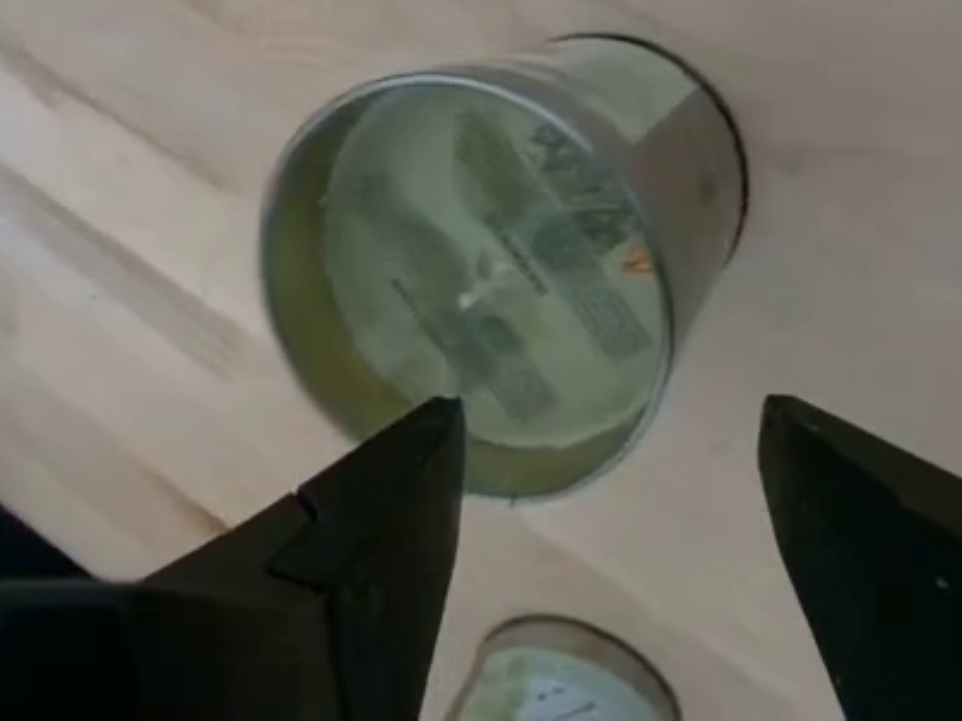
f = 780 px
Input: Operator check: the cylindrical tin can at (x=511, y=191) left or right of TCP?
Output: left
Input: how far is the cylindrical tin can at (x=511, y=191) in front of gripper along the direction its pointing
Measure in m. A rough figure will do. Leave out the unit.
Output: 0.04
